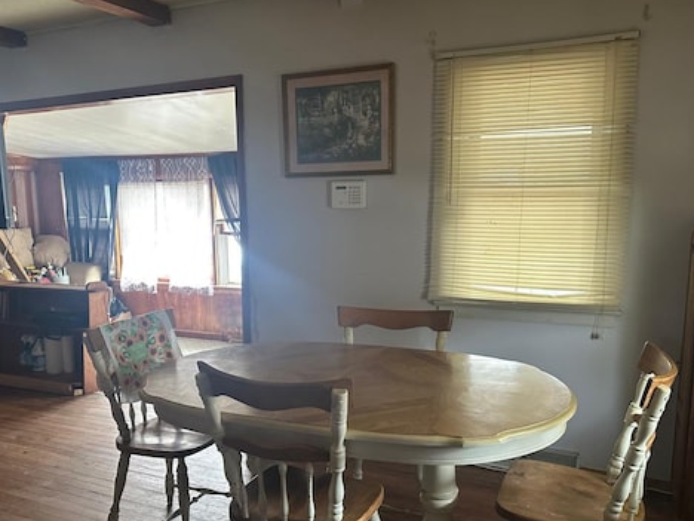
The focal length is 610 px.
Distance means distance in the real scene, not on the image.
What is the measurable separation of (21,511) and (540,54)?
10.2 feet

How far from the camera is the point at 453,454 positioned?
1.59 metres

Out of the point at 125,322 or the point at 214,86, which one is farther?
the point at 214,86

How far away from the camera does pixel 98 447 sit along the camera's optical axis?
337 cm

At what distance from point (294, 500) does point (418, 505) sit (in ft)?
3.54

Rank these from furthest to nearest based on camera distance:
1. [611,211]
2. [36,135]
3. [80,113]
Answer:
[36,135] → [80,113] → [611,211]

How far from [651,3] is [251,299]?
2.46m

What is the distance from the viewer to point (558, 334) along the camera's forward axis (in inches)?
114

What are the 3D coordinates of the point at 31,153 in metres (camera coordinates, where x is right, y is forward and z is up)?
(-3.98, 7.62, 1.34)

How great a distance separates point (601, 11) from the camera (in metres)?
2.72

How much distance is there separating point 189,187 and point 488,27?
493 centimetres

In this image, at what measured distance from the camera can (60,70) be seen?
4.05 metres

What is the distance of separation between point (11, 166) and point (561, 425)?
7996 millimetres

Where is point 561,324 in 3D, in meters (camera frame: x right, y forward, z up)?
(1.01, 2.87, -0.30)

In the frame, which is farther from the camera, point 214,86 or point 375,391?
point 214,86

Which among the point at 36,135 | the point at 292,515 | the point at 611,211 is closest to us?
the point at 292,515

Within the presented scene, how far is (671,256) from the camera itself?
106 inches

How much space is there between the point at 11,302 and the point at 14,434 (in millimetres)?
1420

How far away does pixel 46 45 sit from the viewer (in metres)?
4.09

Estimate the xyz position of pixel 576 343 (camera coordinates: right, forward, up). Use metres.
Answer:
(1.07, 2.86, -0.39)

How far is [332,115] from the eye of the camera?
3.26 meters

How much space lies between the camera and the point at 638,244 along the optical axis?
108 inches

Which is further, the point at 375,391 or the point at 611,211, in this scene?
the point at 611,211
